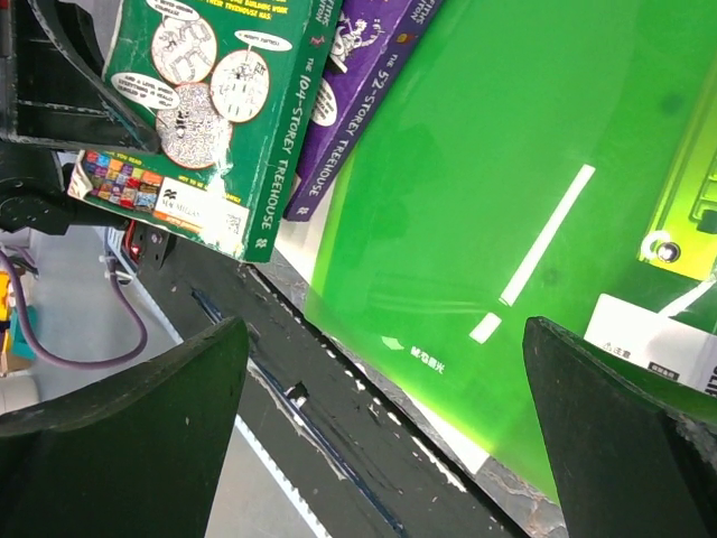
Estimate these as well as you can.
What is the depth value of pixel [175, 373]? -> about 10.1cm
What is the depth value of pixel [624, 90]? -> about 19.7cm
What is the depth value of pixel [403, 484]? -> about 30.7cm
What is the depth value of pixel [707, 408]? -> about 7.4cm
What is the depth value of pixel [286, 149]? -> about 30.8cm
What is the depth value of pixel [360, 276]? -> about 31.5cm
